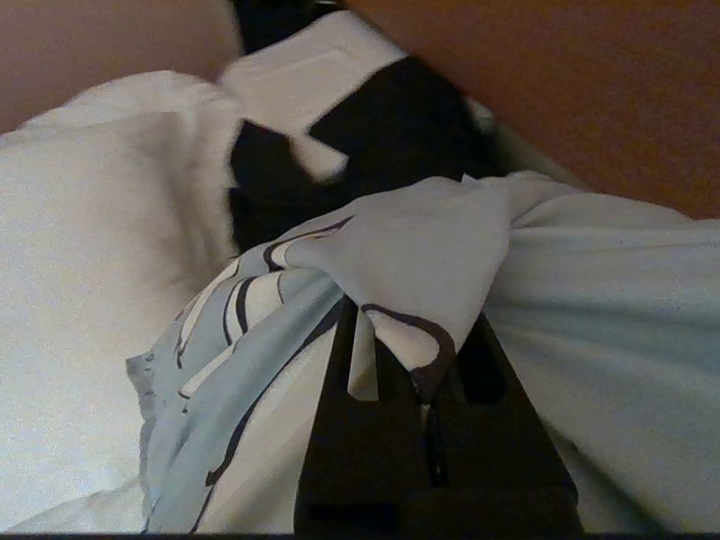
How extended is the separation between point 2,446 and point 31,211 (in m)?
0.386

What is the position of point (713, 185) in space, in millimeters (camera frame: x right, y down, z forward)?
(311, -74, 447)

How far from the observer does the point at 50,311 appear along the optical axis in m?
0.703

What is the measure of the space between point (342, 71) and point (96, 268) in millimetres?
648

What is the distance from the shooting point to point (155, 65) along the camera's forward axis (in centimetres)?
185.2

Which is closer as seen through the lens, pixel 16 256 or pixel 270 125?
pixel 16 256

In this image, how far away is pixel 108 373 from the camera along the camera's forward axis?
2.146 ft

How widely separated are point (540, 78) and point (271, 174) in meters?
0.483

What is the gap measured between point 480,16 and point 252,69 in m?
0.719

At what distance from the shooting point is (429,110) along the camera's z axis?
2.953ft

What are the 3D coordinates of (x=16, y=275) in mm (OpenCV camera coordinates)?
(-499, 8, 751)

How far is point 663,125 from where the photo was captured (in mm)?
471

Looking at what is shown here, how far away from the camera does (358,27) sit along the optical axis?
3.974 ft

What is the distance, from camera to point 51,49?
67.84 inches

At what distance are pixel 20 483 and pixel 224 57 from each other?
5.484 ft

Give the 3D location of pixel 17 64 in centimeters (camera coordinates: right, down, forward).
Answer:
(-113.9, -68.5, 171.6)

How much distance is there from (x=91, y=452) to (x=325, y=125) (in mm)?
675

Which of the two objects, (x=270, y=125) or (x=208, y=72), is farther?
(x=208, y=72)

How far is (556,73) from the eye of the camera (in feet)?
1.945

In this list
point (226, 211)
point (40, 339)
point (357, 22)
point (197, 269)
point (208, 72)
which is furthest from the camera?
point (208, 72)

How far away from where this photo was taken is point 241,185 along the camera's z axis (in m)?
0.939

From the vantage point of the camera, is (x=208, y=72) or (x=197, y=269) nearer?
(x=197, y=269)

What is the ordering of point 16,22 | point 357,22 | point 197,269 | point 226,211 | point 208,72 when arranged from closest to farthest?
1. point 197,269
2. point 226,211
3. point 357,22
4. point 16,22
5. point 208,72
